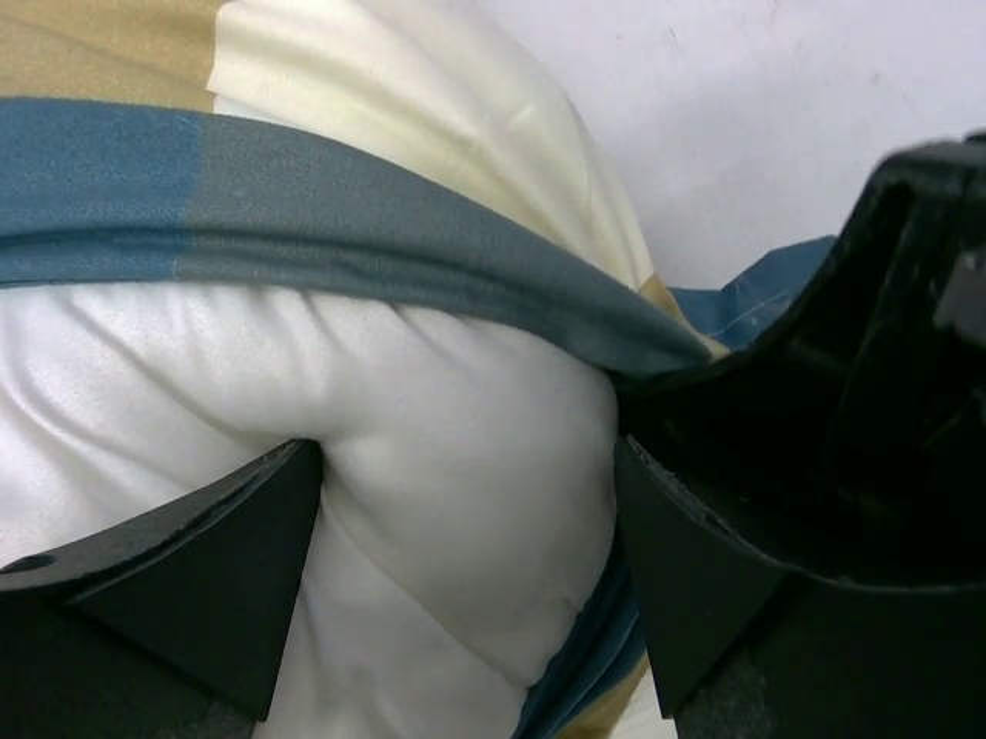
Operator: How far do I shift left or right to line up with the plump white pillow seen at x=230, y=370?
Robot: left 48 mm
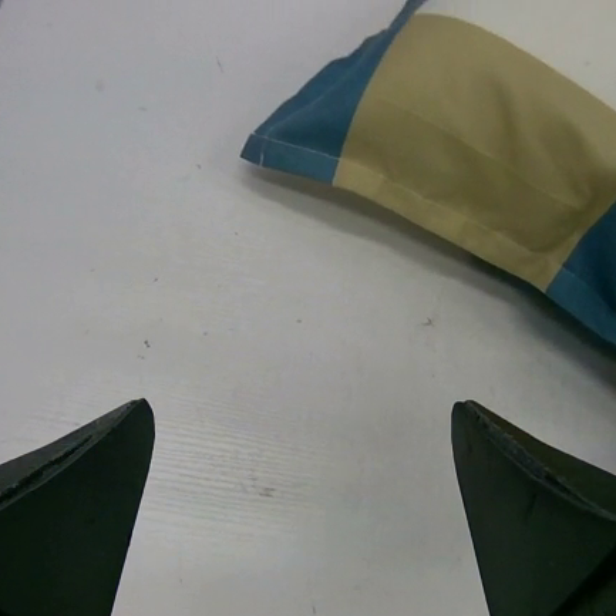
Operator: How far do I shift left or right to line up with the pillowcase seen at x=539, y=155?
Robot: right 148 mm
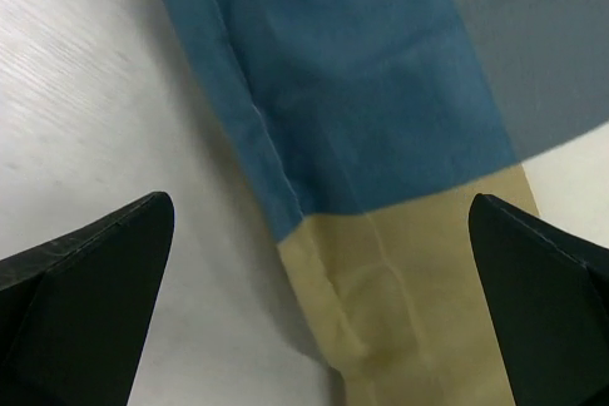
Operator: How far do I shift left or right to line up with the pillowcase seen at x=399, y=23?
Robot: right 34 mm
